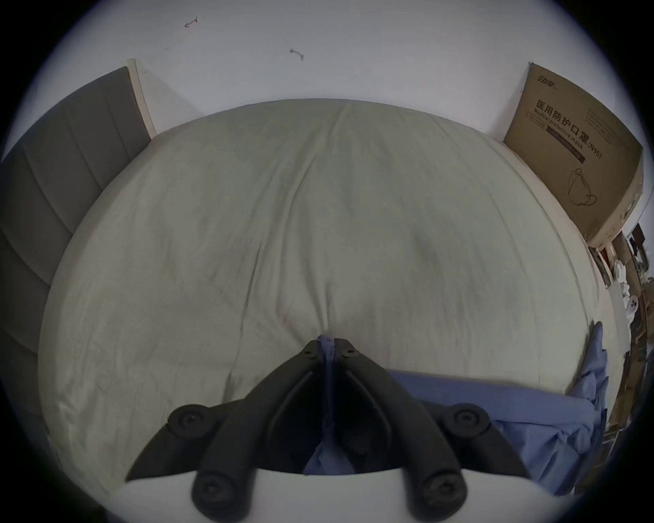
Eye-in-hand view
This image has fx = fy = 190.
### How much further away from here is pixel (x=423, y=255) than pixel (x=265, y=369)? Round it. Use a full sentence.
Compared with pixel (x=265, y=369), pixel (x=423, y=255) is farther from the lens by 5 centimeters.

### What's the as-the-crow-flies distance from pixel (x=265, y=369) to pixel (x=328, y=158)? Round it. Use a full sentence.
Taking depth into account, pixel (x=265, y=369) and pixel (x=328, y=158) are 24 centimeters apart.

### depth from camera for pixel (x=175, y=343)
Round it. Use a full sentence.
Pixel (x=175, y=343) is at a depth of 10 centimeters.

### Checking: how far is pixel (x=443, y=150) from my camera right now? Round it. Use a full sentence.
The camera sees pixel (x=443, y=150) at a depth of 29 centimeters.

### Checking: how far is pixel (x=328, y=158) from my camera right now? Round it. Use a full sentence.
In camera coordinates, pixel (x=328, y=158) has a depth of 23 centimeters.

